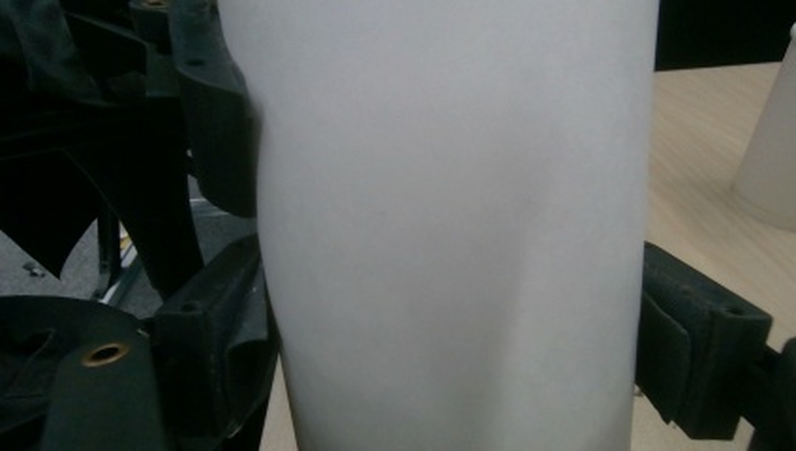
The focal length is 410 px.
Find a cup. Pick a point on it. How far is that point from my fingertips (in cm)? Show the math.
Where the fingertips would meet: at (429, 249), depth: about 11.2 cm
Cup: at (451, 233), depth: about 5.4 cm
Forward = object depth - fingertip depth = 5.4 - 11.2 = -5.8 cm
Right of the fingertips: about -0.2 cm
Down from the fingertips: about -0.5 cm
Total distance = sqrt(forward^2 + right^2 + down^2) = sqrt((-5.8)^2 + (-0.2)^2 + (-0.5)^2) = 5.8 cm
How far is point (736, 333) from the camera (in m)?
0.063
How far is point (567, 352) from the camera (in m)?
0.060
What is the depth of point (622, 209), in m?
0.061
